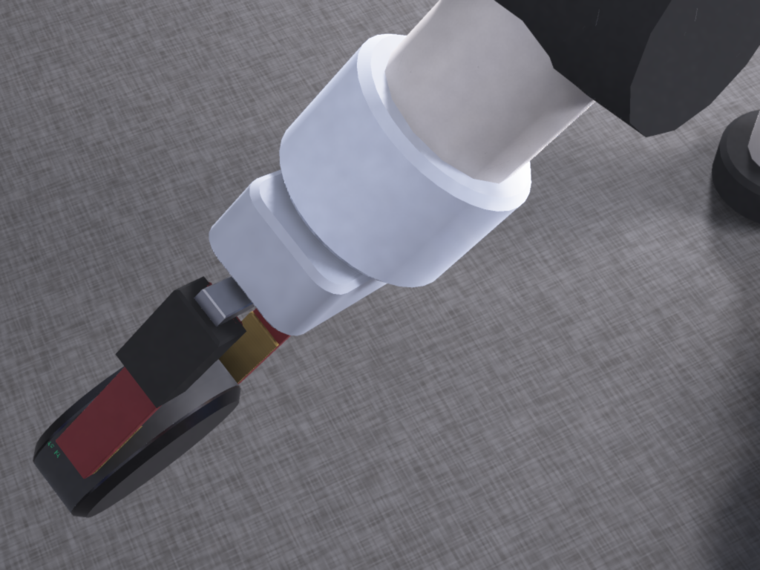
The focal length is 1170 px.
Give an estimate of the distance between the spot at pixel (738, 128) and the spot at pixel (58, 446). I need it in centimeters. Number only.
58.7

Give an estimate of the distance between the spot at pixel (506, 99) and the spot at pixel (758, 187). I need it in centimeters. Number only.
54.2

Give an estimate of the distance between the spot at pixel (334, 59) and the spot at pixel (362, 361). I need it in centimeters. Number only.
29.4

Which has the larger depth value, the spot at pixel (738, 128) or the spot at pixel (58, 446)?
spot at pixel (738, 128)

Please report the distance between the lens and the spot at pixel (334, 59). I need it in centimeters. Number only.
95.5

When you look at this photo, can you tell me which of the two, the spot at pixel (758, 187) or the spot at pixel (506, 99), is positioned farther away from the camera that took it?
spot at pixel (758, 187)

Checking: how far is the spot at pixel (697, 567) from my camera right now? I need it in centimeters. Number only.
69.3

